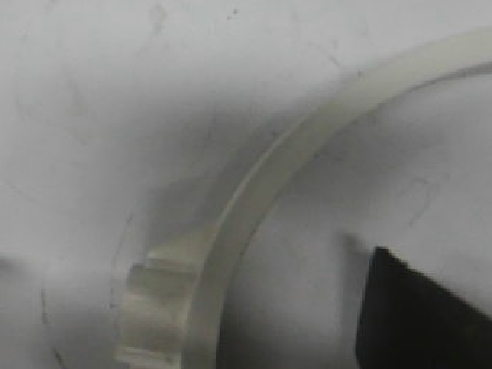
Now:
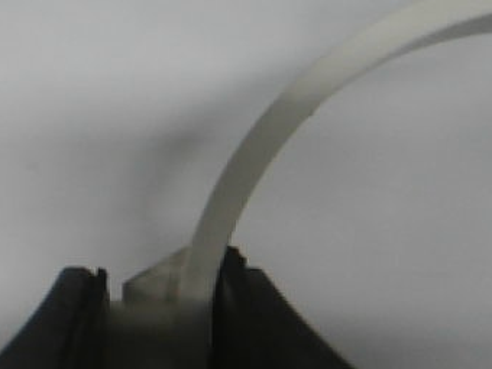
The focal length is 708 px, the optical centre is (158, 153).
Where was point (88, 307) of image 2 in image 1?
on the gripper
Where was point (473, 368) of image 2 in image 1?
out of view
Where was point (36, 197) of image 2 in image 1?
out of view
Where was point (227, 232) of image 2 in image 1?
moved
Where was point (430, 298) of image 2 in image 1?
out of view
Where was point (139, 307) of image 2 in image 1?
moved
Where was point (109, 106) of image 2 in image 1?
out of view
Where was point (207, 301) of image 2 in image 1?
moved
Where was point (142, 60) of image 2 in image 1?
out of view
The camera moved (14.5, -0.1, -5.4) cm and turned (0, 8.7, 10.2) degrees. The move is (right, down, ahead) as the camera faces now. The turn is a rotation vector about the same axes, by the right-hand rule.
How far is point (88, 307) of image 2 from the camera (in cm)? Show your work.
In image 1: it moves with the camera, so can't triangulate
Estimated depth ≈ 10.7 cm
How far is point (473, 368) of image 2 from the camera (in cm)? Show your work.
In image 1: out of view, so can't triangulate
Estimated depth ≈ 20.6 cm
